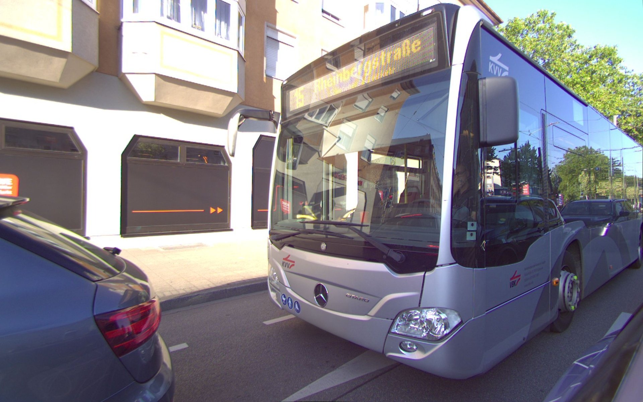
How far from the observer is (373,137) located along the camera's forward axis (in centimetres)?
307

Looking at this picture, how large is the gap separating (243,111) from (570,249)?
4.16 m

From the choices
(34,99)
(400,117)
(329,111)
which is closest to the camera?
(400,117)

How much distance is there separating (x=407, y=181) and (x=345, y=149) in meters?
1.67

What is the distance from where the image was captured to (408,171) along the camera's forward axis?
4618mm

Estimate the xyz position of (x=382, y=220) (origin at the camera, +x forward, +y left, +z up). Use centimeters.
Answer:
(277, -54, -19)

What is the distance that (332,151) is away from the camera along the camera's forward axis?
347 centimetres

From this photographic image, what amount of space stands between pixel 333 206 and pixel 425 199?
2.32m

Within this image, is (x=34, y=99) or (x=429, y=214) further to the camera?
(x=34, y=99)

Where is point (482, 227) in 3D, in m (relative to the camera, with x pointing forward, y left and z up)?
(3.09, -1.54, -0.27)

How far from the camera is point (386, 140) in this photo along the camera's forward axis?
294cm

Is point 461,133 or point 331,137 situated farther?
point 331,137

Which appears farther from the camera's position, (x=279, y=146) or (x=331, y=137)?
(x=279, y=146)

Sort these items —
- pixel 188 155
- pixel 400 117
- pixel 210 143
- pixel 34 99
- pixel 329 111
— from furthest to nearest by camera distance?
pixel 188 155
pixel 210 143
pixel 34 99
pixel 329 111
pixel 400 117

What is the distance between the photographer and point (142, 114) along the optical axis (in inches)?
330

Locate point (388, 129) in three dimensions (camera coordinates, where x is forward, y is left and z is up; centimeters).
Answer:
(293, -63, 57)

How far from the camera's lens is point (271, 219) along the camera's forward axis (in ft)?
12.8

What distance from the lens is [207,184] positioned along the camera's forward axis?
378 inches

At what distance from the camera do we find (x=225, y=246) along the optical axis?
8782 millimetres

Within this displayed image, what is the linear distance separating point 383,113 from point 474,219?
3.92 ft

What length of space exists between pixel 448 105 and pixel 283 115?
85.0 inches

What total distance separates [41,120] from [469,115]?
8.45 meters

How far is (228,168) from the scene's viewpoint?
10.0 metres
